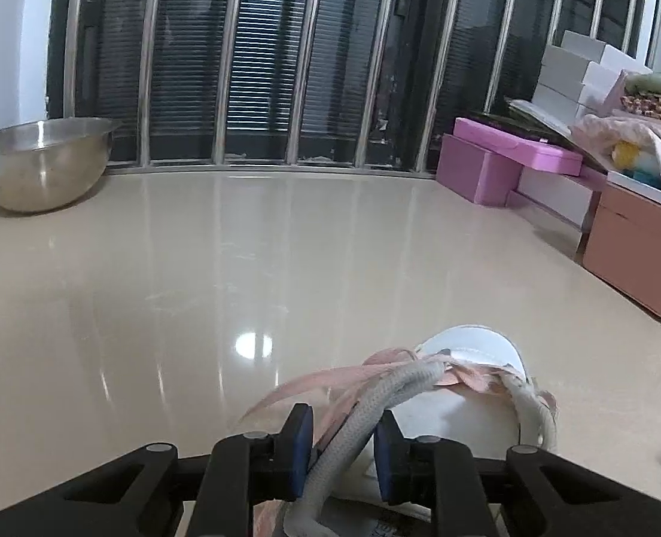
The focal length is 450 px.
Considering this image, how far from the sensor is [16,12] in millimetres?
491

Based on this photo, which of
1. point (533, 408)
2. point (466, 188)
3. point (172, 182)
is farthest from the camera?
point (466, 188)

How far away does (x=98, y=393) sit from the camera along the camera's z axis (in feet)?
0.763

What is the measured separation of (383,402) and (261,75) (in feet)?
2.214

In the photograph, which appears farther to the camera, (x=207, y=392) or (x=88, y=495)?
(x=207, y=392)

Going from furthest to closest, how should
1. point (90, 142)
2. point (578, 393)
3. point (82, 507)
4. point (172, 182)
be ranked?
1. point (172, 182)
2. point (90, 142)
3. point (578, 393)
4. point (82, 507)

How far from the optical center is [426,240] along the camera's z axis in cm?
52.3

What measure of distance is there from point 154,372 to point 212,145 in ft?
1.688

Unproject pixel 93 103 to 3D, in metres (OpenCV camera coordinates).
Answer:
(-0.376, -0.272, 0.607)

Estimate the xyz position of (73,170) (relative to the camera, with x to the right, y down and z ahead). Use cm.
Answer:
(-30.8, -12.5, 46.8)

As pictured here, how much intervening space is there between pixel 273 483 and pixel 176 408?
0.172m

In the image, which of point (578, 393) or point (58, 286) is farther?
point (58, 286)

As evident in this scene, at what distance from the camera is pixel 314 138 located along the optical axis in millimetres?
755

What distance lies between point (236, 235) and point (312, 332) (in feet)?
0.606

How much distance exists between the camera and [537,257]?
20.83 inches

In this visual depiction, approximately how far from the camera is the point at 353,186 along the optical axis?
0.694m

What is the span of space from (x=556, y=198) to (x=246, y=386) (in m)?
0.572

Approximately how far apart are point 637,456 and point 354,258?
12.30 inches

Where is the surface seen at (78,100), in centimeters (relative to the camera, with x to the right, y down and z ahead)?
(-39.5, -27.3, 58.8)

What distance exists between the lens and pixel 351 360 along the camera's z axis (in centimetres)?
29.6

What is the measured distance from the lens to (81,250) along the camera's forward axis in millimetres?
394

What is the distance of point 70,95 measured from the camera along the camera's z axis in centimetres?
56.6

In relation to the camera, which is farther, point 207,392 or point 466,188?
point 466,188
